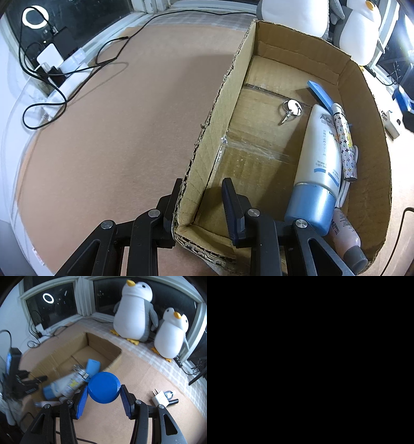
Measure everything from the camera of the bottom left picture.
Query: What depth would a depth sensor at the camera report for the round blue disc at pixel (x=103, y=387) in inches? Just the number.
Result: 4.4
Query: Depth to point (x=109, y=343), please. (Unit: inches) Just the number.
Result: 8.8
Query: Can you tell me which is farther away, the white charger plug at pixel (x=160, y=397) or the box at pixel (x=103, y=346)?
Result: box
Query: Point (x=72, y=369) vs point (x=116, y=310), which is nearer the lens?
Result: point (x=72, y=369)
Query: Which has the lower depth value, point (x=168, y=343) or point (x=103, y=432)?
Result: point (x=103, y=432)
Query: From where the camera stands, is point (x=114, y=382) or point (x=89, y=410) closer?
Result: point (x=114, y=382)
